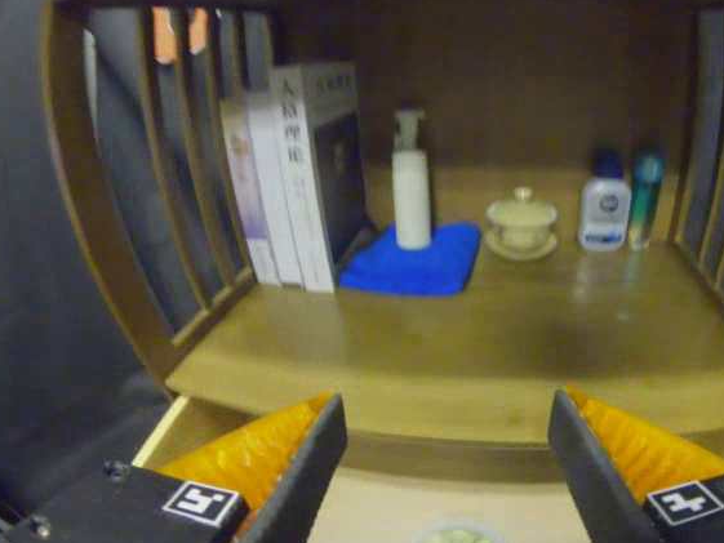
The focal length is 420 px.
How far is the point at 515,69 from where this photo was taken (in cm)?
40.2

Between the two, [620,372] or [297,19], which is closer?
[620,372]

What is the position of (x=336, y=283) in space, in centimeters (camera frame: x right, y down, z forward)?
(-2.9, 1.5, 45.9)

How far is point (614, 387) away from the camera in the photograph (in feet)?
0.867

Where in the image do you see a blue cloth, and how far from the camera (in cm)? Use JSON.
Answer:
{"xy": [414, 261], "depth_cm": 47.3}

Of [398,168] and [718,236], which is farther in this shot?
[398,168]

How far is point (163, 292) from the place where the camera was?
1.168m

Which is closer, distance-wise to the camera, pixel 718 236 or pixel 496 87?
pixel 718 236

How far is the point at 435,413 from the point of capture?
285 millimetres

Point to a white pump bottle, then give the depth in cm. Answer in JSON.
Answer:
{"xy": [411, 185], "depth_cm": 48.3}

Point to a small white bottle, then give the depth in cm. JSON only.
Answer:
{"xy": [605, 205], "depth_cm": 42.1}

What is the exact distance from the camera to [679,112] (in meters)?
0.353

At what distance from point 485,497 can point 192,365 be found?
300mm

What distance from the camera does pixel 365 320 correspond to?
15.83 inches

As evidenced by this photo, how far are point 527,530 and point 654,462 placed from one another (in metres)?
0.282

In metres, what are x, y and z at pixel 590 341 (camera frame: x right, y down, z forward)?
(0.194, 0.074, 0.318)

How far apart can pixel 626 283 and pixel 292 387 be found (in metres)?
0.356

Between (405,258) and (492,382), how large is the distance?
218 mm

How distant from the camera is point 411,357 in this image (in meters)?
0.345

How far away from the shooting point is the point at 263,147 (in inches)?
15.35
